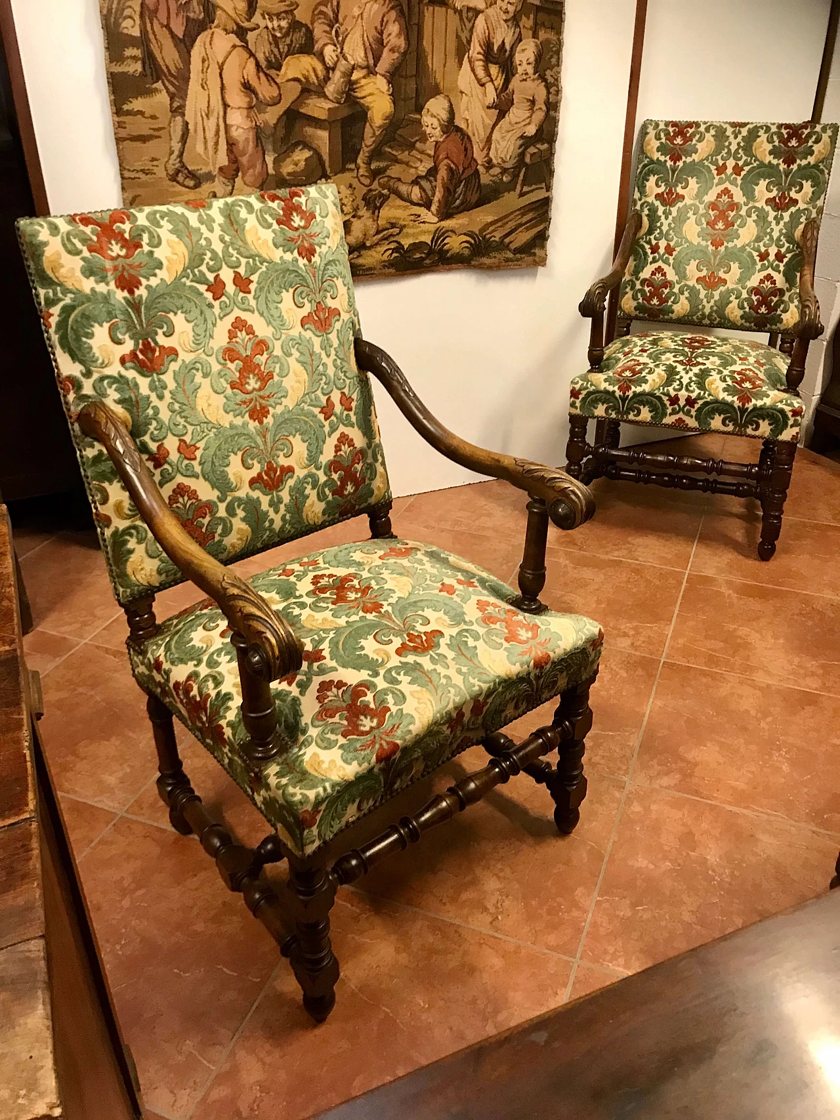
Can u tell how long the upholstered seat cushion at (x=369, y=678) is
Around 2.3 feet, longest side.
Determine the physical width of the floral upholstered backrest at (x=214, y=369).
It measures about 2.0 feet.
